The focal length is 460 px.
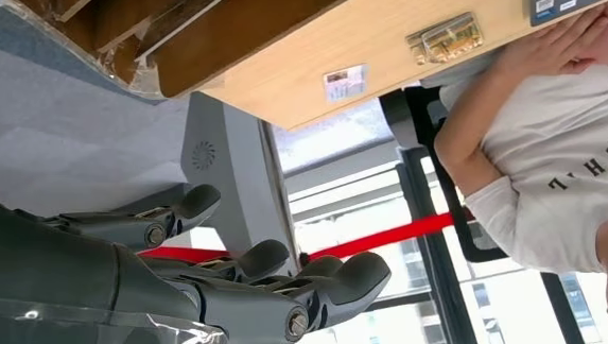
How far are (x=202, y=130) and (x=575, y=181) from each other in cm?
100.6

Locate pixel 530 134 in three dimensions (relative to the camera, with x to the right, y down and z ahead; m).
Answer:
(0.417, -0.071, 0.884)

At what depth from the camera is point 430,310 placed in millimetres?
3689

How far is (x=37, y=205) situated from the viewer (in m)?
3.100

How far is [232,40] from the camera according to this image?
20.7cm

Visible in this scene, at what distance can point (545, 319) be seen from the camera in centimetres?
332.3

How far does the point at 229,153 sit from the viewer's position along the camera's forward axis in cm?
137.4

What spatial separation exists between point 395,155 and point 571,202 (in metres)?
2.770

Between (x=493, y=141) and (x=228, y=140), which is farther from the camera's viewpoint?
(x=228, y=140)

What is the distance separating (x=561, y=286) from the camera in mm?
3310

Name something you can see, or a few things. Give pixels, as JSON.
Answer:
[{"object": "box", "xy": [446, 38]}, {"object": "card", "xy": [346, 83]}]

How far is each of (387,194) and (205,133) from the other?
2.827 m

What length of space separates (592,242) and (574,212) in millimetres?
56

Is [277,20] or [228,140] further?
[228,140]

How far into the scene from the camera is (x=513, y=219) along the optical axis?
2.982 feet

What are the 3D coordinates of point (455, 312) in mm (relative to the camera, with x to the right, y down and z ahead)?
(1075, 1005, 3415)

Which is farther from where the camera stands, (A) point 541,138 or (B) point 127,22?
(A) point 541,138

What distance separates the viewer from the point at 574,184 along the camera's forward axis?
0.847 metres
